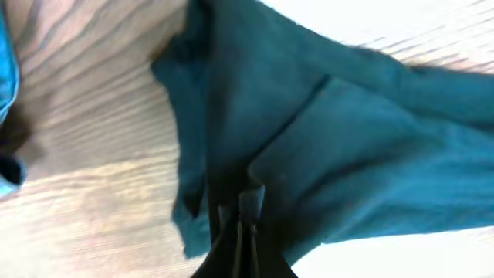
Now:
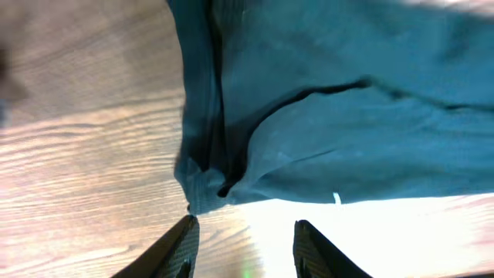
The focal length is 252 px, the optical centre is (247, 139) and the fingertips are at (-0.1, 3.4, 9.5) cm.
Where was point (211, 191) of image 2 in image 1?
[204, 235]
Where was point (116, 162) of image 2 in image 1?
[120, 208]
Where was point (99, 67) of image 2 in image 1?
[108, 129]
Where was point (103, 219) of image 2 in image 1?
[106, 262]
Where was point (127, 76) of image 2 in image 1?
[131, 135]
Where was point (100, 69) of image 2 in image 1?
[108, 130]
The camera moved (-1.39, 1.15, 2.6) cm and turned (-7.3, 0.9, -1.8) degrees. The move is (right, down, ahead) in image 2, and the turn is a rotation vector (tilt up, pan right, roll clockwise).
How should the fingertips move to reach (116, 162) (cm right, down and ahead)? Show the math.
In image 1: (120, 208)
Lens distortion: small
Corrected for the turn = (120, 208) rotated by (7.3, -0.9, 1.8) degrees = (117, 171)
Parallax in y = 171 - 162 = 9 px, too small to triangulate
Depth ~ 20.7 cm
Right of the camera = (x - centre x) * depth / focal length = (116 - 247) * 20.7 / 252 = -10.8 cm
Down from the camera = (y - centre y) * depth / focal length = (162 - 139) * 20.7 / 252 = 1.9 cm
From the fingertips = (right, down, depth) - fingertips = (-10.8, 1.9, 20.7) - (-0.1, 3.4, 9.5) = (-10.7, -1.5, 11.2) cm
Would the fingertips close on that exact spot? no
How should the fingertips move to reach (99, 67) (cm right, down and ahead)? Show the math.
In image 1: (108, 129)
Lens distortion: small
Corrected for the turn = (108, 129) rotated by (7.3, -0.9, 1.8) degrees = (102, 92)
Parallax in y = 92 - 67 = 25 px
Pixels from centre = 92 - 139 = -47 px
Depth = (focal length * move down - pixels from centre * move ahead) / parallax = (252 * 1.15 - (-47) * 2.6) / 25 = (289.8 - (-122.2)) / 25 = 412 / 25 = 16.5 cm
Right of the camera = (x - centre x) * depth / focal length = (99 - 247) * 16.5 / 252 = -9.7 cm
Down from the camera = (y - centre y) * depth / focal length = (67 - 139) * 16.5 / 252 = -4.7 cm
From the fingertips = (right, down, depth) - fingertips = (-9.7, -4.7, 16.5) - (-0.1, 3.4, 9.5) = (-9.6, -8.1, 7.0) cm
Would the fingertips close on that exact spot? no
